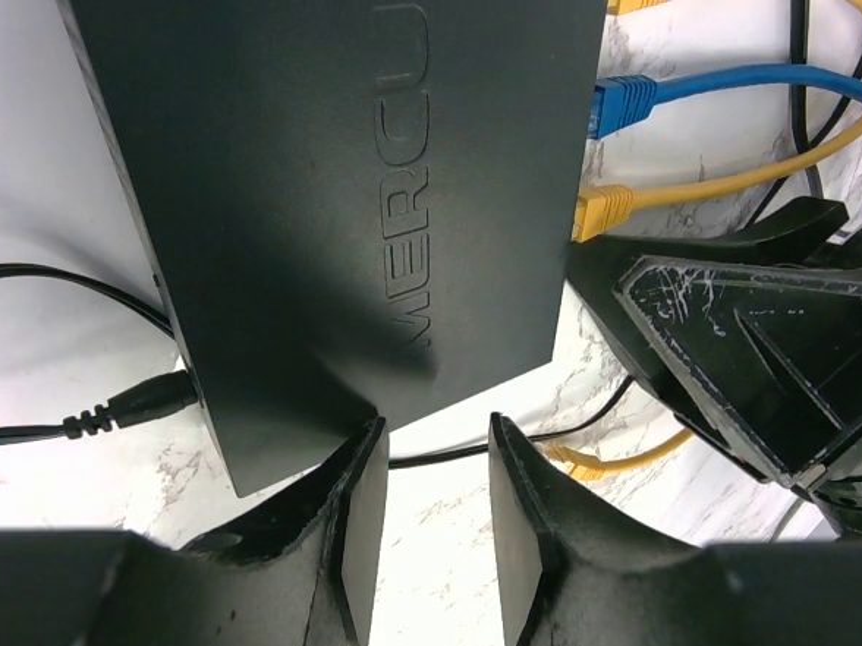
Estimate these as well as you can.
How far apart are the jaw tips and the power plug seen at (125,410)? Reply in plain English.

I'd put it at 71 mm.

